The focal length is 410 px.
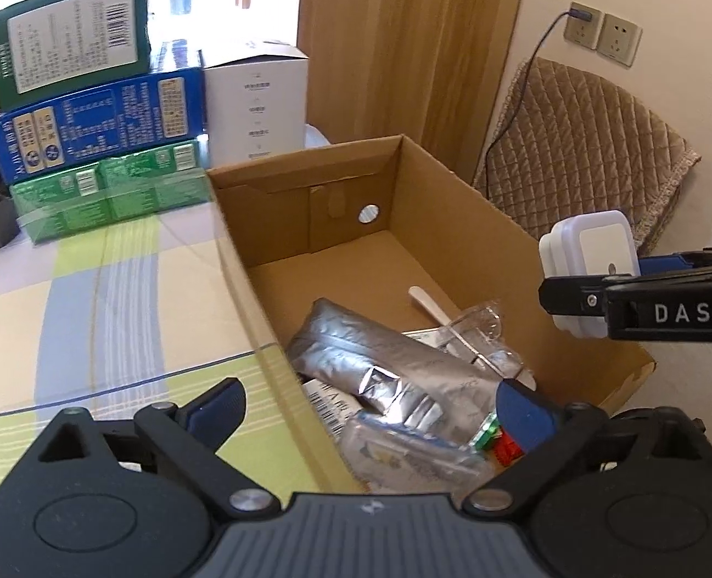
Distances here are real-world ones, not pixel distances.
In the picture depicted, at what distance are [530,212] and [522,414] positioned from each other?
29.07 inches

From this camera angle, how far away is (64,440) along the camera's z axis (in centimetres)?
7.5

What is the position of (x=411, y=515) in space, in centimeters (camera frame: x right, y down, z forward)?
(0.8, 3.6, 5.7)

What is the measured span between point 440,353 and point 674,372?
0.65 m

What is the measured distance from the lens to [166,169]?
1.449ft

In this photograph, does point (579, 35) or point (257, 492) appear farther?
point (579, 35)

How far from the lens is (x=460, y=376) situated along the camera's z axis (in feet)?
0.89

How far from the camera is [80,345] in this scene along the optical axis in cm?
33.4

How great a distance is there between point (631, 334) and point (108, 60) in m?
0.49

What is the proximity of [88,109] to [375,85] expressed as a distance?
515 mm

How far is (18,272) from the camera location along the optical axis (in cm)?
38.5

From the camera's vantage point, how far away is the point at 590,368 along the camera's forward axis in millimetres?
270

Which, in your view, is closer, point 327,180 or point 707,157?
point 327,180

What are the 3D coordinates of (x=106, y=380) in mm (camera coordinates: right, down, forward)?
(-225, 82, 314)

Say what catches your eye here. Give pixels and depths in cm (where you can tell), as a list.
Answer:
- clear plastic wrapper (476,329)
- crumpled silver foil pouch (375,356): 28.4 cm
- small flat wooden stick (430,301): 38.2 cm

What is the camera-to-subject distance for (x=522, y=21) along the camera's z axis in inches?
27.17

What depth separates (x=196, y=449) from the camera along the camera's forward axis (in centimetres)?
7.5

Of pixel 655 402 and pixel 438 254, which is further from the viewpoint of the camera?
pixel 655 402
